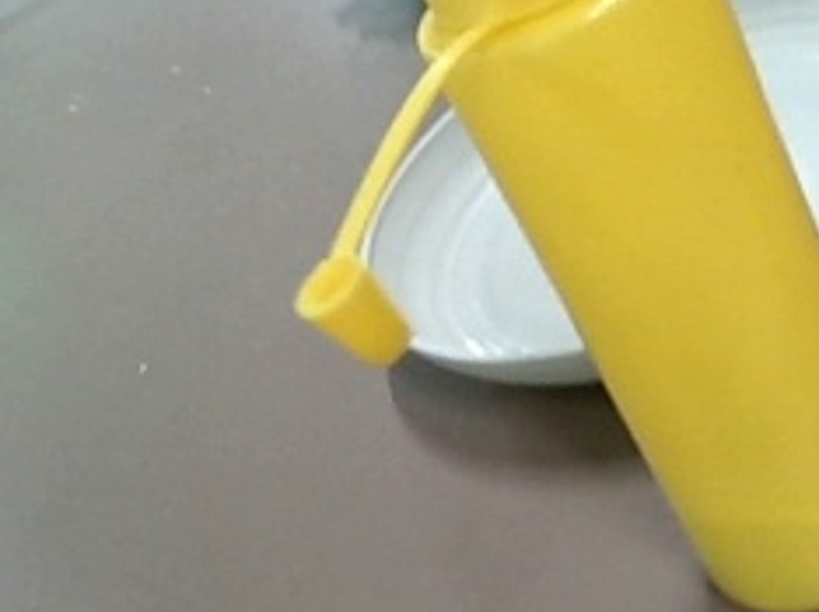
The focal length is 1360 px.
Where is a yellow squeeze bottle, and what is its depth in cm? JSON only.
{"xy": [586, 43], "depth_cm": 19.6}
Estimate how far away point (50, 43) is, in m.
0.881
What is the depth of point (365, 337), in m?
0.216
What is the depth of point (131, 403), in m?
0.467
